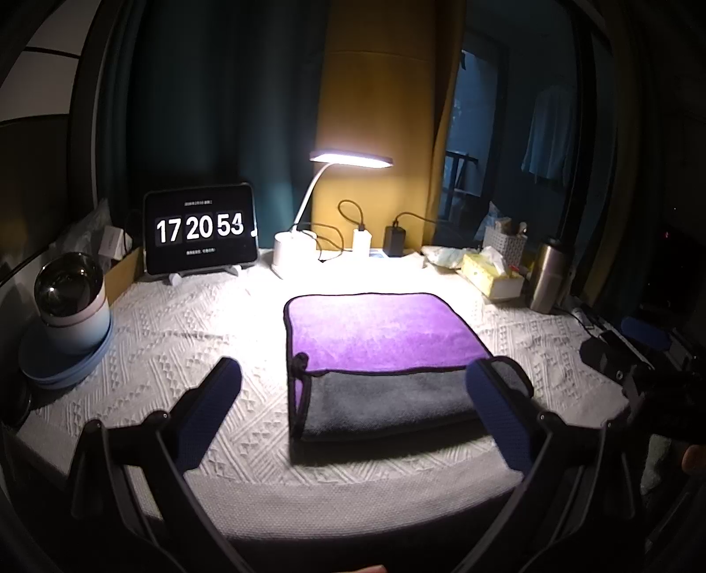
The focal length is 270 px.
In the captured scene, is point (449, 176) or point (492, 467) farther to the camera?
point (449, 176)

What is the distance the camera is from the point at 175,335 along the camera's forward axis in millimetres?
338

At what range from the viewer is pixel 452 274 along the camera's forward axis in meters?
0.659

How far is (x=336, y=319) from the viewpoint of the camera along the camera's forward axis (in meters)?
0.434

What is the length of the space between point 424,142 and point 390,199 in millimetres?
162

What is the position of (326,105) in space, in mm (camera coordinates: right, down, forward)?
(-54, -389, 489)

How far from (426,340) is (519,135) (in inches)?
89.67

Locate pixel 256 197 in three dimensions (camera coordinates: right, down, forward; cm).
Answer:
(-21.8, -20.2, 57.2)

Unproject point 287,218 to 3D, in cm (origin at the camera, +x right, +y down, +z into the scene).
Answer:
(-15.3, -15.8, 61.6)

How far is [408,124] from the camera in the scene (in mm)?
509

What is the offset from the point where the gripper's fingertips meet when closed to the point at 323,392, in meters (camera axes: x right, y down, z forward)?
(-0.031, 0.084, 0.154)

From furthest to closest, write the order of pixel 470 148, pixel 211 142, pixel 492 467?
pixel 470 148
pixel 211 142
pixel 492 467

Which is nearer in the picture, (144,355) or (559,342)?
(144,355)

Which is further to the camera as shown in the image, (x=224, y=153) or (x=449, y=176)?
(x=449, y=176)

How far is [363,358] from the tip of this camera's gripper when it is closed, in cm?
23.9

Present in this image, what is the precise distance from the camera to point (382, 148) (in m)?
0.544

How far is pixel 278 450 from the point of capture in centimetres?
22.4

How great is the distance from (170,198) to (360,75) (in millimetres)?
480

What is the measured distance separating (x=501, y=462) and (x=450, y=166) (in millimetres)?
2573

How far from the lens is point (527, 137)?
1.618m

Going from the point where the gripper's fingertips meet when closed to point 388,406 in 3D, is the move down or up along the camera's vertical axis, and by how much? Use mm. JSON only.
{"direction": "down", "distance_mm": 96}

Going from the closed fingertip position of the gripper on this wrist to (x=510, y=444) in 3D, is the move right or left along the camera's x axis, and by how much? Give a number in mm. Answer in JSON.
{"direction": "right", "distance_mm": 53}

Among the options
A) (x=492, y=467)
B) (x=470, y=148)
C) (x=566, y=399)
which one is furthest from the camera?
(x=470, y=148)

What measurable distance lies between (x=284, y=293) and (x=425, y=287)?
0.300 metres

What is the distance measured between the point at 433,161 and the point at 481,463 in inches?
23.53

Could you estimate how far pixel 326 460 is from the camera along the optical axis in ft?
0.730

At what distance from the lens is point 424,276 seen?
0.626 m
